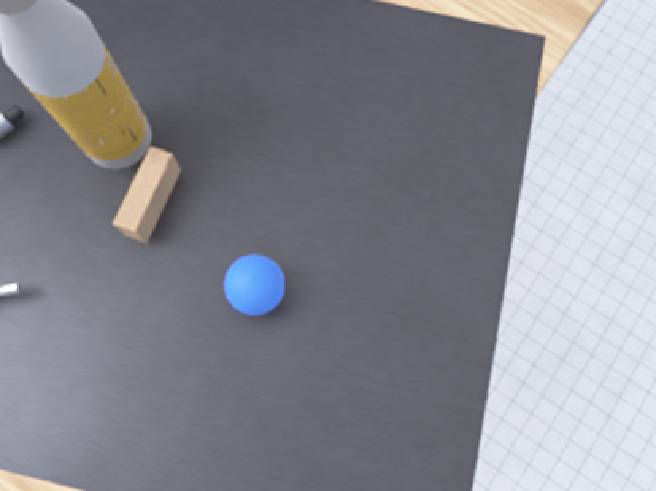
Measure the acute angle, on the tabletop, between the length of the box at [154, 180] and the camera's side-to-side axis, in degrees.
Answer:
70°
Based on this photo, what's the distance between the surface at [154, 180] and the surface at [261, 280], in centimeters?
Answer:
11.4 cm
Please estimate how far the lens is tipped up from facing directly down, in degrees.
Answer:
17°
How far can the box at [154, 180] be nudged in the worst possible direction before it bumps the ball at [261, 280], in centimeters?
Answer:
7.3 cm
